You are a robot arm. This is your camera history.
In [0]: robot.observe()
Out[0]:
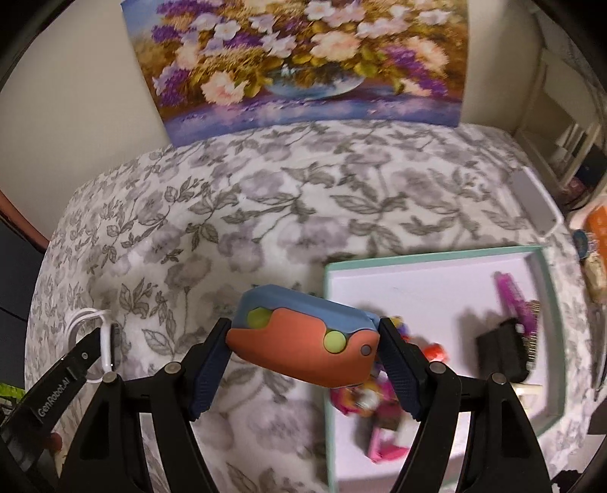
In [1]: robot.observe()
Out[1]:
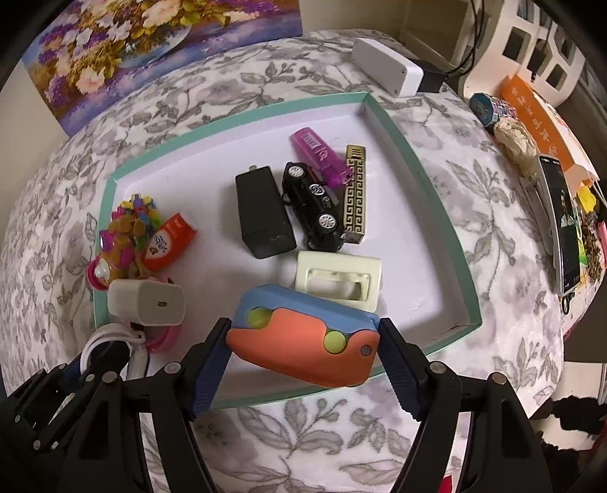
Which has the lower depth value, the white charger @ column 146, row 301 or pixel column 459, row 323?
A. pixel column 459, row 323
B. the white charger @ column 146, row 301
B
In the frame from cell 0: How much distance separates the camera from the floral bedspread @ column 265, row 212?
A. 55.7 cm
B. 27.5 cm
B
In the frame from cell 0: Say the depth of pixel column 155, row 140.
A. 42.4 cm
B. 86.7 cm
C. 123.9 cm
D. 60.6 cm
A
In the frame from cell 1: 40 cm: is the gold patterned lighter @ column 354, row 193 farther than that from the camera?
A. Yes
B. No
B
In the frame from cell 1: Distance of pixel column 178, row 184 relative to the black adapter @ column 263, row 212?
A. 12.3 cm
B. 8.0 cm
A
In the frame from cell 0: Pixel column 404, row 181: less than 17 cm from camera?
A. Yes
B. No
B
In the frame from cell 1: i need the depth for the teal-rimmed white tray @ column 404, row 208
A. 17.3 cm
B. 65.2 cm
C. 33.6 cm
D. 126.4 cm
A
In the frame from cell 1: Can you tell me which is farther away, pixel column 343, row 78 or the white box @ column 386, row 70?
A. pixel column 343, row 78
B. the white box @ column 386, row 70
A
